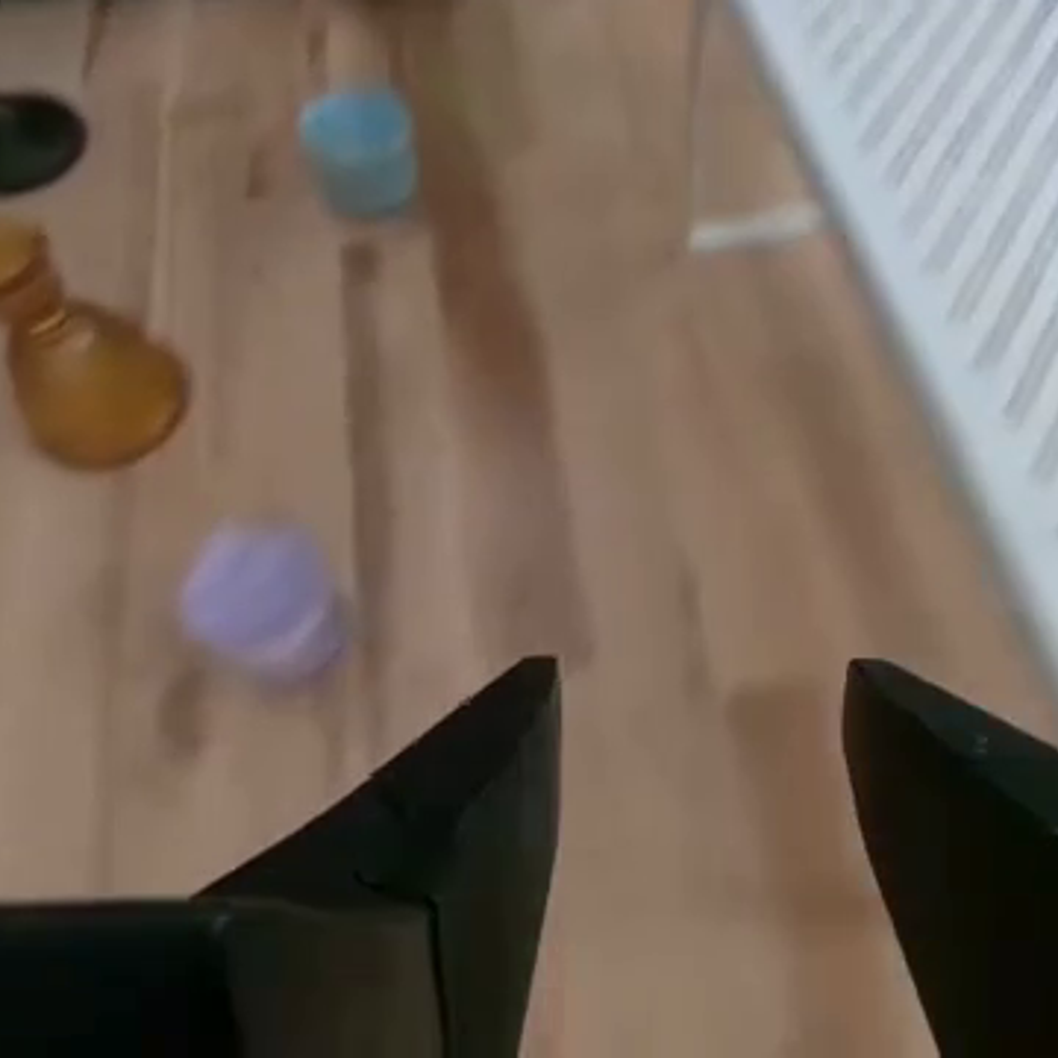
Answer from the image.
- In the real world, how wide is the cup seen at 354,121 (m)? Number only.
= 0.049
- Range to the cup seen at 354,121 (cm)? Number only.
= 44.2
